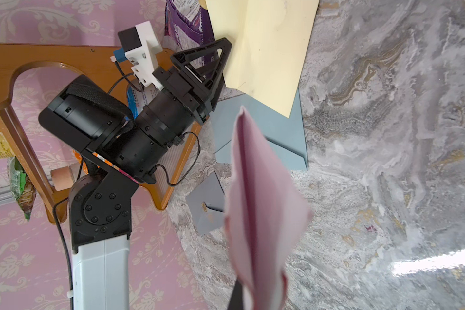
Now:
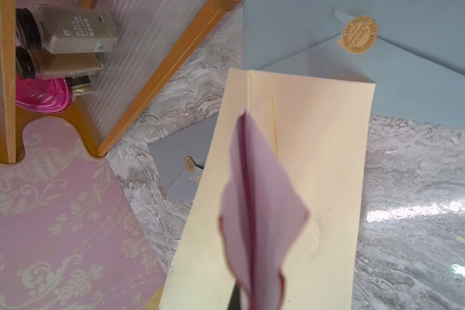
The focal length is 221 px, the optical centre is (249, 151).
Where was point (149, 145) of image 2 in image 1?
[185, 197]
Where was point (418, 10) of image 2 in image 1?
[262, 120]
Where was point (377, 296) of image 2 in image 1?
[302, 283]
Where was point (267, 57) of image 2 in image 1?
[223, 142]
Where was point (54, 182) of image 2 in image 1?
[137, 229]
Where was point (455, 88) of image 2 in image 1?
[283, 150]
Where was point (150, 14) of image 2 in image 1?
hidden
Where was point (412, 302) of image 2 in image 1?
[316, 282]
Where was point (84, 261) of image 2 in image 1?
[152, 286]
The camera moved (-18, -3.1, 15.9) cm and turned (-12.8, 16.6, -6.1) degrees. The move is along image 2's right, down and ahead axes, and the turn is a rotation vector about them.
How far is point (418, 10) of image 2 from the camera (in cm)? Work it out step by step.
Match in image 1: (262, 120)
Lens distortion: small, but non-square pixels can throw off triangulation
Depth ≈ 14.9 cm
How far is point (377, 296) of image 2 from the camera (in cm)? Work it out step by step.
Match in image 1: (302, 283)
Lens distortion: small, but non-square pixels can throw off triangulation
Depth ≈ 23.8 cm
